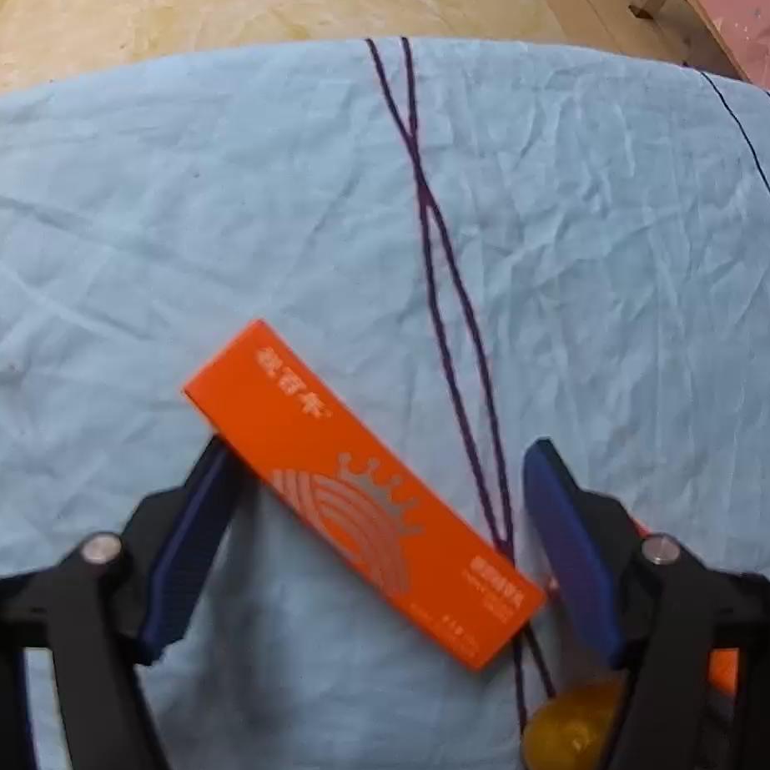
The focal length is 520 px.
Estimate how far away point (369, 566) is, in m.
0.099
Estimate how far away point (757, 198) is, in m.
0.176
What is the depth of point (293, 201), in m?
0.143
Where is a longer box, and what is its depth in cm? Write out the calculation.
Position in the image: (273, 410)
Edges: (323, 537), (398, 460)
Size in the image = sqrt((398 - 323)**2 + (537 - 460)**2) = 107 px
Physical size ~ 2.3 cm
Depth = focal length * physical size / size in the image = 520 * 2.3 / 107 = 11.2 cm
